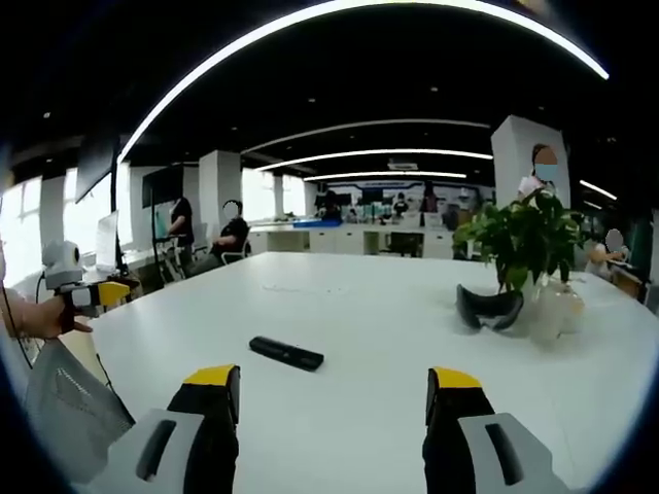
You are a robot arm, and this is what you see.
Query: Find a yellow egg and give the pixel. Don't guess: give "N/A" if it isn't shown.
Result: N/A
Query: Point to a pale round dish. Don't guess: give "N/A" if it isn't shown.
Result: N/A
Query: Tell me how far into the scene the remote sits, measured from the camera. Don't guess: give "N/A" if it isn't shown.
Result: 35.2 centimeters.
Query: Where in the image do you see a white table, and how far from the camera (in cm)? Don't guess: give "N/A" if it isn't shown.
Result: x=412, y=309, 52.3 centimeters
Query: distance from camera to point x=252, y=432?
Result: 19.7 centimeters.
